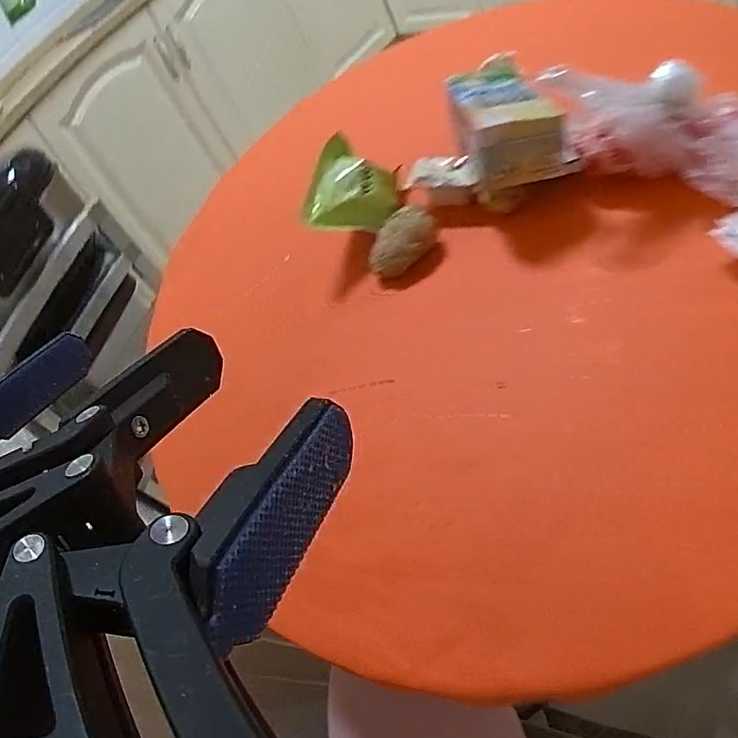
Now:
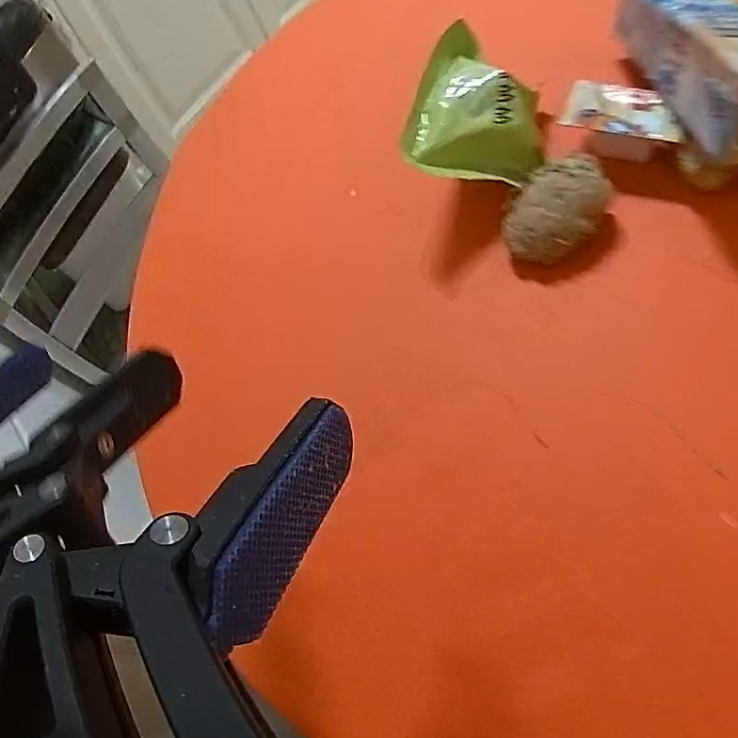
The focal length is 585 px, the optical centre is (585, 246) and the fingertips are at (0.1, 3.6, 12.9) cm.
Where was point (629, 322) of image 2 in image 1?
[447, 304]
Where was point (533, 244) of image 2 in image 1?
[385, 265]
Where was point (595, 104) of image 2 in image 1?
[426, 171]
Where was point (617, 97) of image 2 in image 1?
[441, 163]
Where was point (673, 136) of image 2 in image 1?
[472, 181]
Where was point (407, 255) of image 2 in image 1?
[317, 290]
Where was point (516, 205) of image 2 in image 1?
[374, 243]
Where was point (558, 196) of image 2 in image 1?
[395, 231]
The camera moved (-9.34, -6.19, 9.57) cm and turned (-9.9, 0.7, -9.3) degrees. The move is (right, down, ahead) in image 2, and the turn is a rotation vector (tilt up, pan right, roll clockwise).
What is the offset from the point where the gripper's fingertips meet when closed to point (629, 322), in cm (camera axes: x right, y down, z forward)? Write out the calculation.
Same point in image 1: (447, 304)
Lens distortion: small
With the camera's turn undone = (447, 304) rotated by (9.9, -0.7, 9.3) degrees = (440, 179)
Shift in x = 440 - 629 = -189 px
Pixels from centre = 440 - 585 = -145 px
Depth = (focal length · move right - pixels from centre · move ahead) / shift = (585 · (-9.34) - (-145) · 9.57) / (-189) = (-5463.9 - (-1387.65)) / (-189) = -4076.25 / (-189) = 21.6 cm
Right of the camera = (x - centre x) · depth / focal length = (629 - 585) · 21.6 / 585 = 1.6 cm
Down from the camera = (y - centre y) · depth / focal length = (322 - 246) · 21.6 / 585 = 2.8 cm
From the fingertips = (right, down, depth) - fingertips = (1.6, 2.8, 21.6) - (0.1, 3.6, 12.9) = (1.5, -0.8, 8.7) cm
Is that point where the fingertips would close? no
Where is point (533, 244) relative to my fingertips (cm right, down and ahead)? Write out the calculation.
Same point in image 1: (385, 265)
Lens distortion: too large to triangulate
Estimated depth ≈ 21.7 cm
Right of the camera = (x - centre x) · depth / focal length = (533 - 585) · 21.7 / 585 = -1.9 cm
Down from the camera = (y - centre y) · depth / focal length = (244 - 246) · 21.7 / 585 = -0.1 cm
From the fingertips = (right, down, depth) - fingertips = (-1.9, -0.1, 21.7) - (0.1, 3.6, 12.9) = (-2.0, -3.7, 8.8) cm
Is that point where the fingertips would close? no
